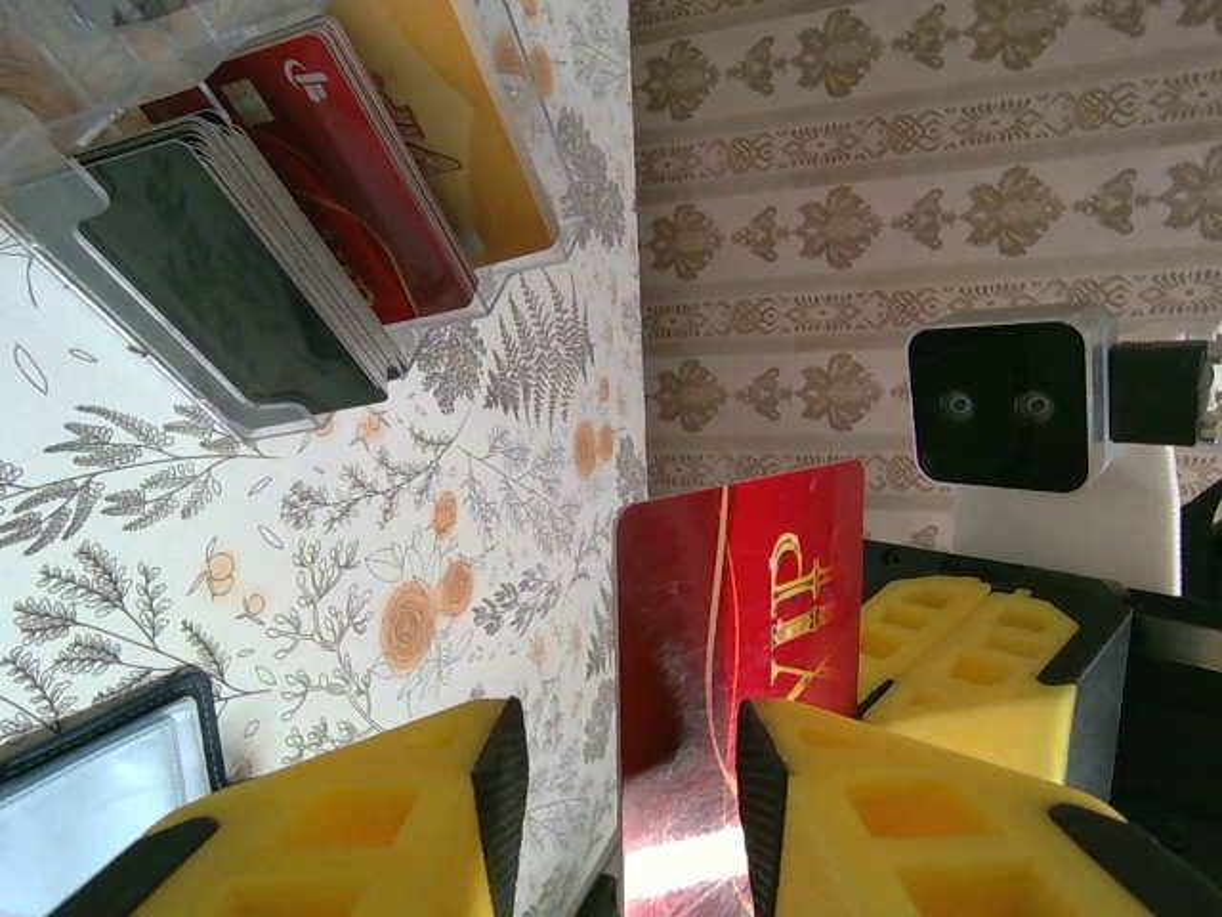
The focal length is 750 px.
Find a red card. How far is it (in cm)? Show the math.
Pixel: (287, 90)
Edges: (257, 49), (446, 310)
Size in pixels = sqrt((446 - 257)^2 + (310 - 49)^2) = 322 px
Physical size ≈ 8.4 cm
Depth = focal length * physical size / size in pixels = 750 * 8.4 / 322 = 19.6 cm
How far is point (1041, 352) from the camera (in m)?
0.16
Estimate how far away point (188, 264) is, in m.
0.19
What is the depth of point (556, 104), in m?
0.47
